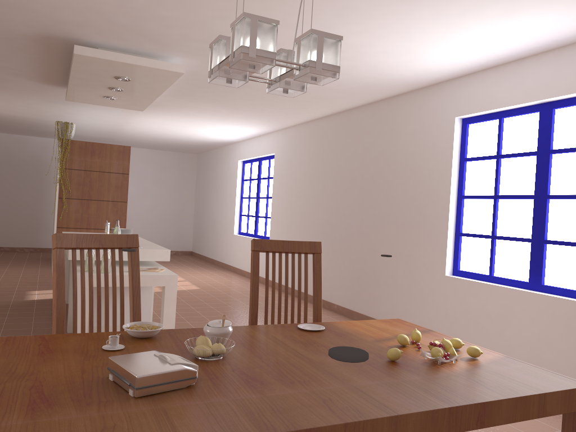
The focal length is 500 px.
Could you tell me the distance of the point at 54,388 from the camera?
1178 mm

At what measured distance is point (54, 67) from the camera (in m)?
5.00

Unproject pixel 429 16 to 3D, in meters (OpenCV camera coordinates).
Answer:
(0.91, -1.28, 3.20)

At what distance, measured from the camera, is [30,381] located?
1215 mm

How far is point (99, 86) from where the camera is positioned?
5.09 meters

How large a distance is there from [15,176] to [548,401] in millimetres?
11413

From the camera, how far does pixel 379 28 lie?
136 inches

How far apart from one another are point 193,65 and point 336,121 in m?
2.32

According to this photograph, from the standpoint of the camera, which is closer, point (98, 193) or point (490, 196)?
point (490, 196)

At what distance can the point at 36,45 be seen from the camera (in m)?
4.32

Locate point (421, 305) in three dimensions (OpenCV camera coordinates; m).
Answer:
(1.28, 0.86, 4.78)

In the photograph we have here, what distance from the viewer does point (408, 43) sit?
12.1ft

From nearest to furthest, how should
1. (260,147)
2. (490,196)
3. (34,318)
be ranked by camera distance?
(490,196) < (34,318) < (260,147)

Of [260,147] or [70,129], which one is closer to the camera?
[70,129]

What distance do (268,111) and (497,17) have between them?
3.75 m

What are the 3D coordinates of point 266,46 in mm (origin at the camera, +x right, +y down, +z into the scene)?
(-56, -449, 1326)

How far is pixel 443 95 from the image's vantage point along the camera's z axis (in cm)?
465

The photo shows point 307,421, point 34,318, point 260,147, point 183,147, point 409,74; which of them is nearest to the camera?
point 307,421

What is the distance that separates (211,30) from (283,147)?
13.6 feet

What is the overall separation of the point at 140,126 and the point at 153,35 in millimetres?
4787

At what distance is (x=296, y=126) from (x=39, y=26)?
415cm

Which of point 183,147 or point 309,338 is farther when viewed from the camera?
point 183,147

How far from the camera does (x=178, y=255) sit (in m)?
12.2
